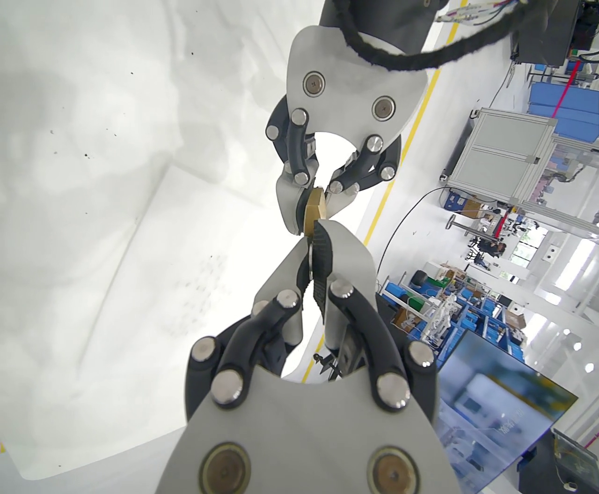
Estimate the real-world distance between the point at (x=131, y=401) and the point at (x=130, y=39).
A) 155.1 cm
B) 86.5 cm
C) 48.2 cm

C

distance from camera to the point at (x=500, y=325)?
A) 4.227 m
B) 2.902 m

A

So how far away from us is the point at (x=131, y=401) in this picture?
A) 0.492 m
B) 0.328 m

B

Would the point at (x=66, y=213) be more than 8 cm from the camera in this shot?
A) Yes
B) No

A

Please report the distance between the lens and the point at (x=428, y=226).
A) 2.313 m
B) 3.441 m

B

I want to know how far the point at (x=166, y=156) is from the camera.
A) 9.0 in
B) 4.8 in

A

